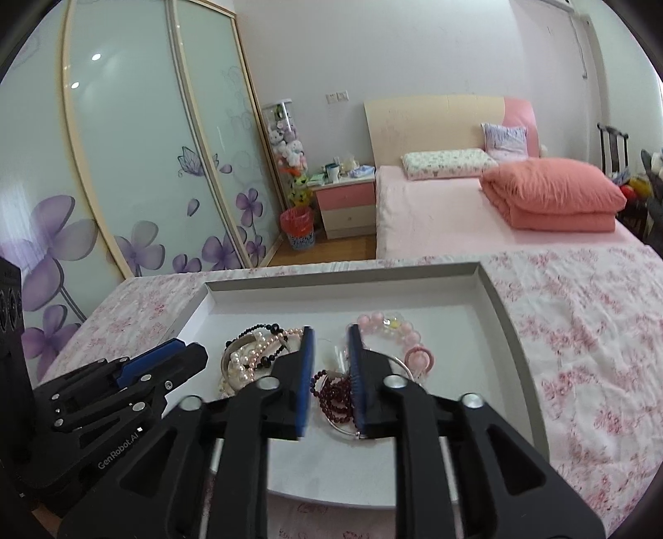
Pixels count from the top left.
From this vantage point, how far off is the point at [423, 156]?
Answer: I'd say 160.4 centimetres.
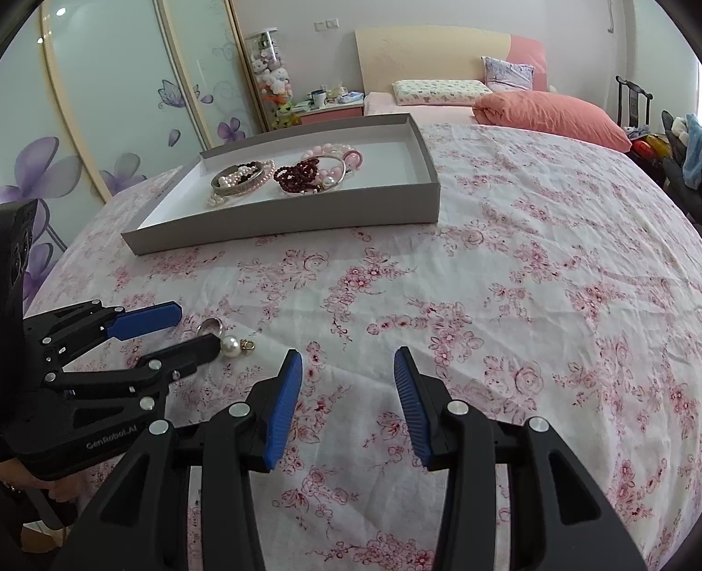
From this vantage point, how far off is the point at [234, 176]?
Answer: I'd say 30.1 centimetres.
